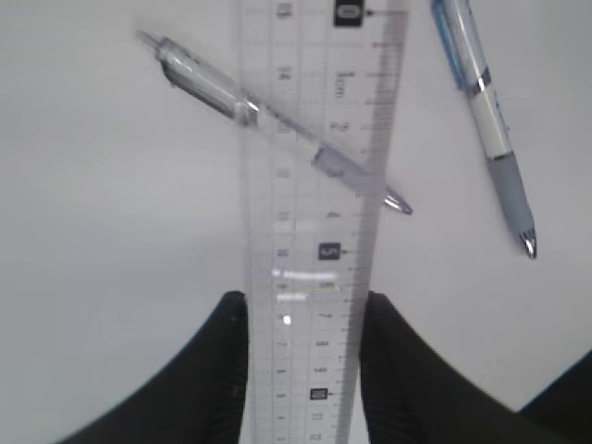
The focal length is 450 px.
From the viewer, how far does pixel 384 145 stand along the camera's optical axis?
223mm

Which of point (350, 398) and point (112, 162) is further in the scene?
point (112, 162)

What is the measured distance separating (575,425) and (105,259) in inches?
10.41

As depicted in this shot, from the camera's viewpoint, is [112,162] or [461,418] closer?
[461,418]

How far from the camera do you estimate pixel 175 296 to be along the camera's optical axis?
229 millimetres

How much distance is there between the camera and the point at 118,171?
220 millimetres

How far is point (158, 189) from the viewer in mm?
222

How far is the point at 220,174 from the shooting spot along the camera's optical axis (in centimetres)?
22.2

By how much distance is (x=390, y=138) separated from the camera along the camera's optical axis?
0.224m

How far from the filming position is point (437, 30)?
0.217 metres

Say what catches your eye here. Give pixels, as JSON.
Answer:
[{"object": "ruler", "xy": [314, 232]}]

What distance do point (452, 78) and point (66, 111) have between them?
0.184 m

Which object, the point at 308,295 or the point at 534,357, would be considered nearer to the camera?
the point at 308,295

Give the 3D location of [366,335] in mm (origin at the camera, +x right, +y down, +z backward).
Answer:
(16, 29, -103)

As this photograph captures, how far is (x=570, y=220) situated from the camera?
0.235 metres

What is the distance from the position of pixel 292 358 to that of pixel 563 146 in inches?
7.24

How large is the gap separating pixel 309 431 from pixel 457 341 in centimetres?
12.9

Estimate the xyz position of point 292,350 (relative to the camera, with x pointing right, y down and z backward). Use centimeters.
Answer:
(-0.1, 3.9, -12.5)
